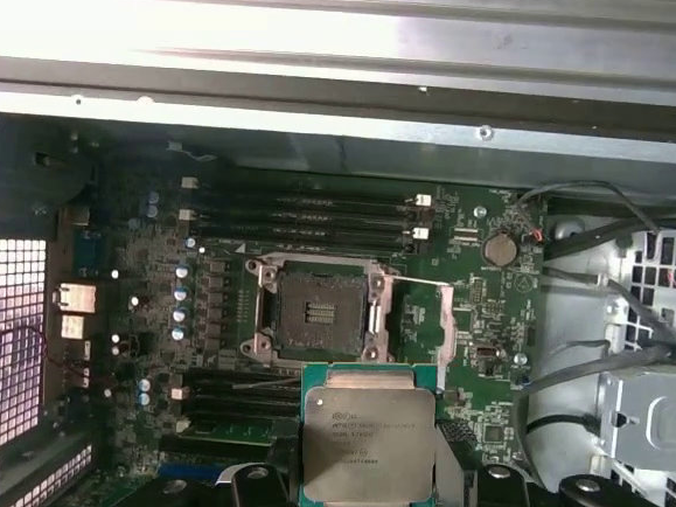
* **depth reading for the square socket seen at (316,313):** 12.1 in
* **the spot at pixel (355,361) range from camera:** 12.0 in
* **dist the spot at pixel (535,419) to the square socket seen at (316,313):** 6.6 in
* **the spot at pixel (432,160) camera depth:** 9.4 in
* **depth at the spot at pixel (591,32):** 12.7 in
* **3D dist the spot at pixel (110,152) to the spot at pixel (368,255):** 6.8 in
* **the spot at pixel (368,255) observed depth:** 12.1 in
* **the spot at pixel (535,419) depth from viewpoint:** 12.4 in
